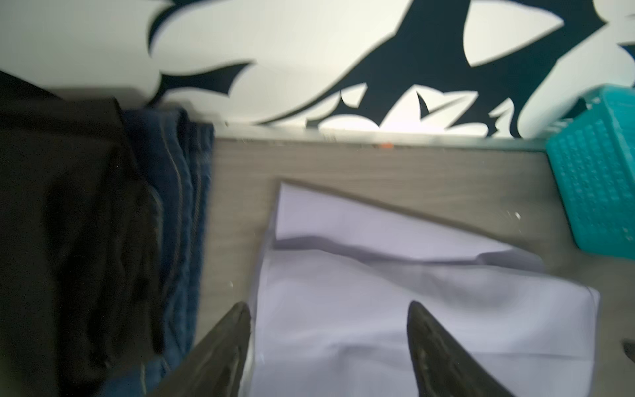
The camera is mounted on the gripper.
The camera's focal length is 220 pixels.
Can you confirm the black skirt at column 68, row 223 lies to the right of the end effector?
No
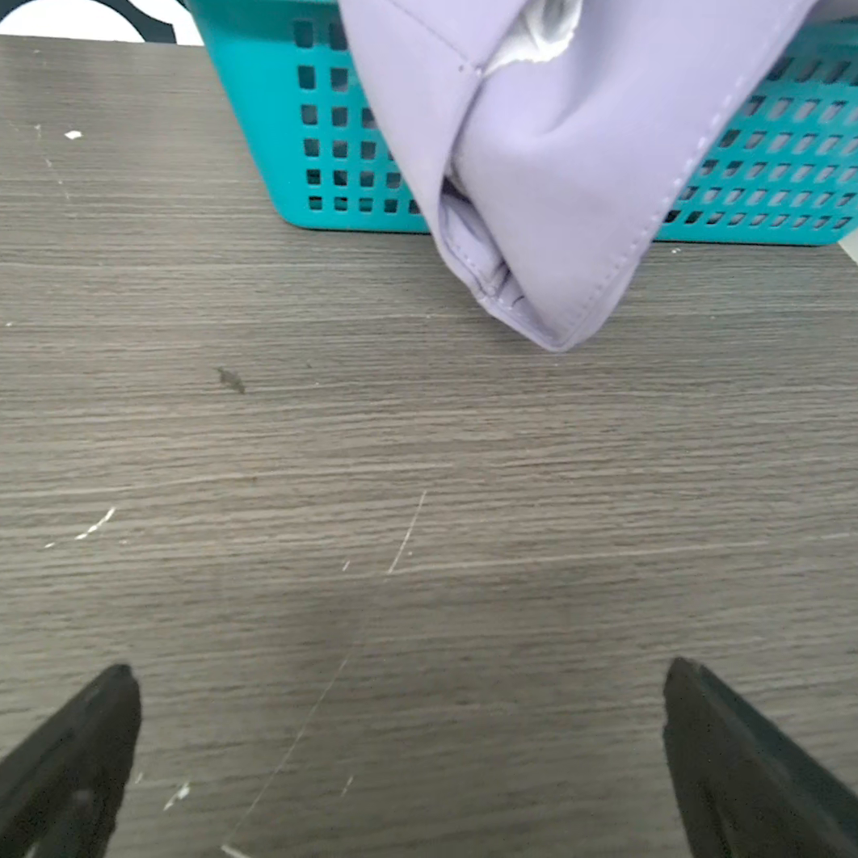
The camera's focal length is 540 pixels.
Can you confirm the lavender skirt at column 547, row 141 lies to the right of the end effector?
Yes
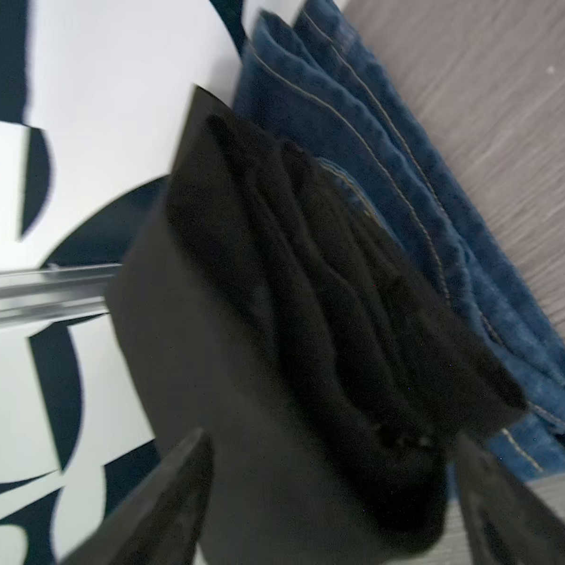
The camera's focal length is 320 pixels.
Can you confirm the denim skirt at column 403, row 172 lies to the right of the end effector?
Yes
